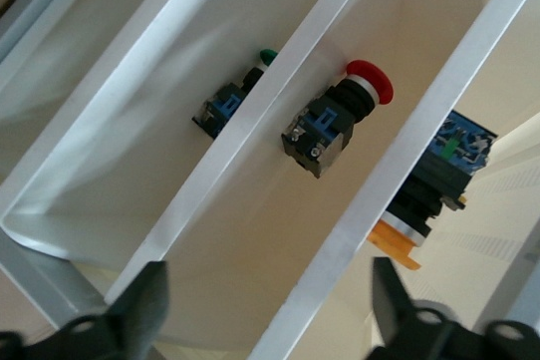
Query: Does moving the red-capped button at pixel (335, 121) rightward, as the camera sees it, eat into the gap between it and the green-capped button at pixel (231, 96)?
Result: no
Query: Measuring each object's horizontal distance from the right edge of the image, which is farther, the green-capped button at pixel (231, 96) or the red-capped button at pixel (335, 121)?
Result: the green-capped button
Query: Would the drawer at pixel (532, 171) be cut away before the middle if you cropped the photo bit by bit from its left side?
Result: no
Query: In a selfie-style mirrored version of this photo, is the drawer at pixel (532, 171) on the left side?
Result: yes
